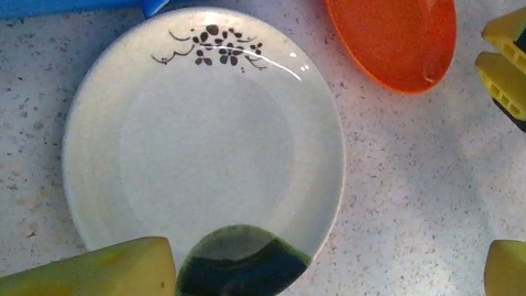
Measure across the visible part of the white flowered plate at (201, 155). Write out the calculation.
Real size: about 15.0 cm
Edges: (88, 71), (324, 242)
Size in the image = sqrt((324 - 88)^2 + (242 - 71)^2) = 291 px
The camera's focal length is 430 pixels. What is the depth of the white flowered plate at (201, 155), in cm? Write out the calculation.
Distance = focal length * real size / size in the image = 430 * 15.0 / 291 = 22.2 cm
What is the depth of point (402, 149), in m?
0.326
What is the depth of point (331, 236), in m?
0.271
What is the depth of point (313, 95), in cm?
26.2
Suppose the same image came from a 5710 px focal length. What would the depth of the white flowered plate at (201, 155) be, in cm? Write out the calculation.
Distance = focal length * real size / size in the image = 5710 * 15.0 / 291 = 294.3 cm
